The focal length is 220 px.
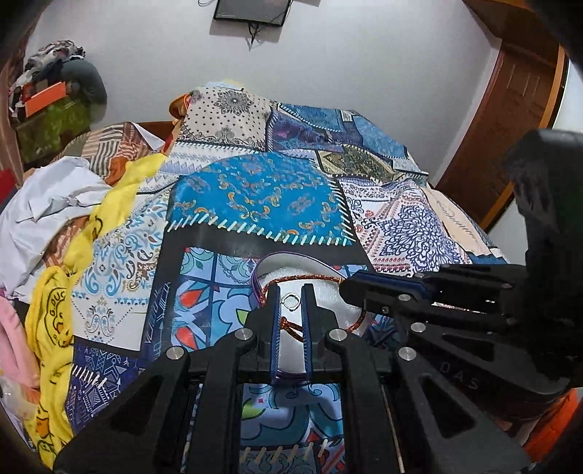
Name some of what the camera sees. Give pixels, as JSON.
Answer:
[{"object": "small silver ring", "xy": [292, 301]}, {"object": "cord", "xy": [285, 323]}]

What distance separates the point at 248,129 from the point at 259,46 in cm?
98.6

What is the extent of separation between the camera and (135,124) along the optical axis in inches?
25.21

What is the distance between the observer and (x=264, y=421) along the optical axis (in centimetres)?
10.6

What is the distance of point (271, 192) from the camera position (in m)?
0.28

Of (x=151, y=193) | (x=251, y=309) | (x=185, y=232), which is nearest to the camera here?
(x=251, y=309)

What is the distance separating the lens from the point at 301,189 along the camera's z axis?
30.2cm

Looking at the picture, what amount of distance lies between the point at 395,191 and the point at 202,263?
0.32 metres

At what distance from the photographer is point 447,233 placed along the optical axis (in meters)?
0.28

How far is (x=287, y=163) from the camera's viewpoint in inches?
15.61

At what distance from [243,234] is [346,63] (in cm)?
149.6

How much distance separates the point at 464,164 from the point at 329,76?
1490 mm

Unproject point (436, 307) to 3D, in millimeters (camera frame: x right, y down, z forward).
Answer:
(71, 36, 90)

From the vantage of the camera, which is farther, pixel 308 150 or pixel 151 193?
pixel 308 150

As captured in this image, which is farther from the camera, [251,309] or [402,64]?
[402,64]

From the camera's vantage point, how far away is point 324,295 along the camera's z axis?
177 millimetres

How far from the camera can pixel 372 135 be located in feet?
2.37

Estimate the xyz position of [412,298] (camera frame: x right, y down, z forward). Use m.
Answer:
(0.065, 0.034, 0.105)
